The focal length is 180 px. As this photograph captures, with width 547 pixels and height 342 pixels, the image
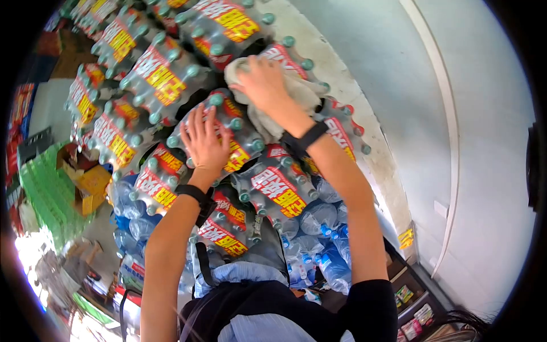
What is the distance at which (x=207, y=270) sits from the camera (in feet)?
1.223

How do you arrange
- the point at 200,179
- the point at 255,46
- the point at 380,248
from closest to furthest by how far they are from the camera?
the point at 380,248
the point at 200,179
the point at 255,46

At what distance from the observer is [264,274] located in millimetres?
389

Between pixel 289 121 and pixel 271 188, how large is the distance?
0.639ft

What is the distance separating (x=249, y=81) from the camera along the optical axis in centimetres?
27.9

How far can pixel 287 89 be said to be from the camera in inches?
12.01

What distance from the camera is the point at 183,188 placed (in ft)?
0.971

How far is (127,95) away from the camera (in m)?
0.341

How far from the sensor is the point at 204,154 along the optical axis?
342 mm

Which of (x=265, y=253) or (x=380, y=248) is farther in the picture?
(x=265, y=253)

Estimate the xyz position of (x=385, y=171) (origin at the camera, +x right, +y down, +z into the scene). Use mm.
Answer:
(552, 19, 729)

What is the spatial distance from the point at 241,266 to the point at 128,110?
50.3 cm

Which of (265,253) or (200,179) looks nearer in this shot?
(200,179)

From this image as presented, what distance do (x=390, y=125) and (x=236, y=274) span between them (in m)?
0.763

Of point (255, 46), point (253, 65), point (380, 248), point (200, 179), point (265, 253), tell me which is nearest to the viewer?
point (380, 248)

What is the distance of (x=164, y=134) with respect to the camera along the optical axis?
0.430 meters

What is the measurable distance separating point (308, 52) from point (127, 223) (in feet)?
4.508

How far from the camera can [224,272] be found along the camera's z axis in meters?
0.371

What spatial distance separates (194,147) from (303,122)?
0.731 feet

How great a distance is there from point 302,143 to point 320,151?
36 mm

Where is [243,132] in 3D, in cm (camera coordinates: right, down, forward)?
(-6.4, -7.7, 37.2)

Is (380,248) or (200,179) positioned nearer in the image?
(380,248)

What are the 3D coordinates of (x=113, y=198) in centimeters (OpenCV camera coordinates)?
(-93.5, 17.8, 69.7)
